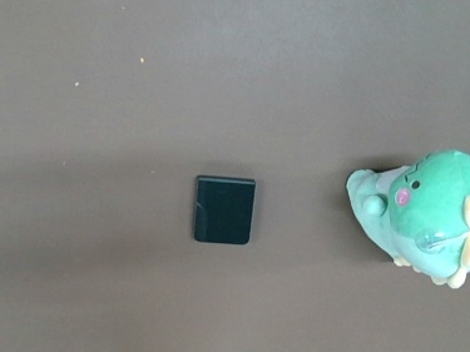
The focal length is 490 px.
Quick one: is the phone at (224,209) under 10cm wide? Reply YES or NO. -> YES
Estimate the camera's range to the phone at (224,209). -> 60.5cm or so.
